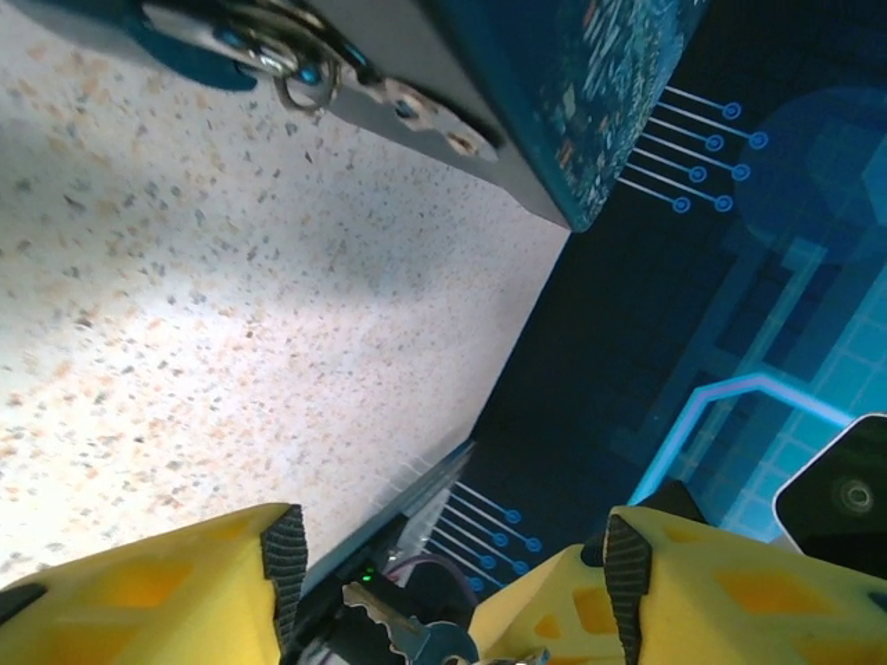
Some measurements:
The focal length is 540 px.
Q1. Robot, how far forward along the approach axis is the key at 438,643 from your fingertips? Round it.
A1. About 16 cm, forward only.

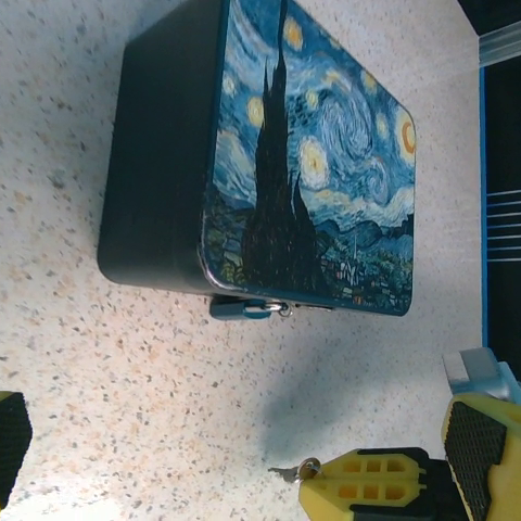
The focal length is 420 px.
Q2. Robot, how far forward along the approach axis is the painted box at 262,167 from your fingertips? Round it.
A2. About 9 cm, forward only.

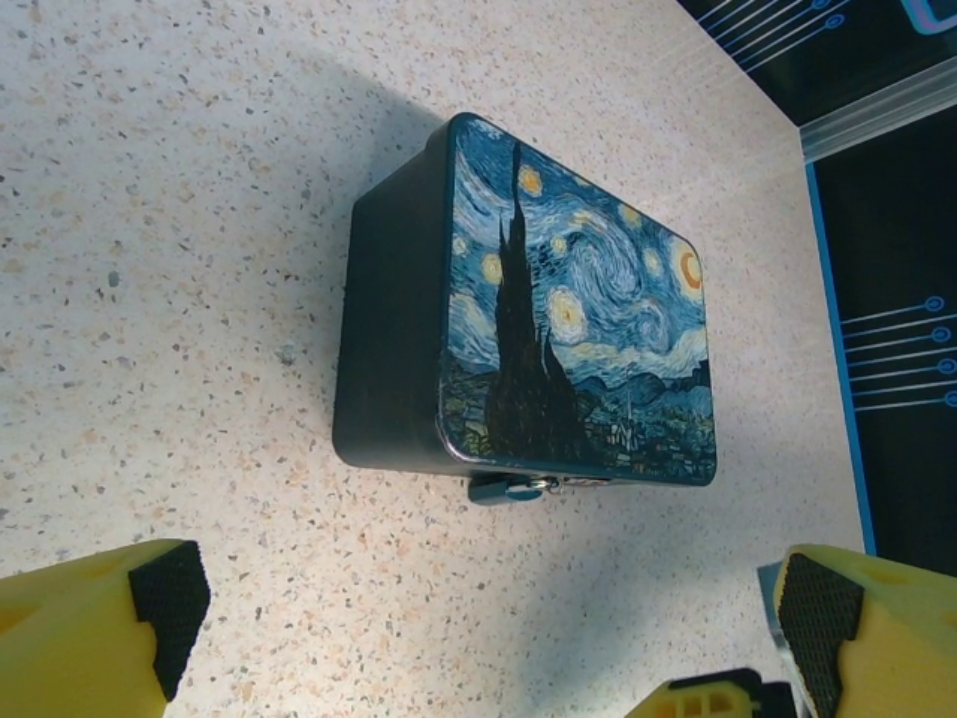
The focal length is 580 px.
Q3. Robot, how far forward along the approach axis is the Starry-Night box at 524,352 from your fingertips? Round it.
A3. About 12 cm, forward only.

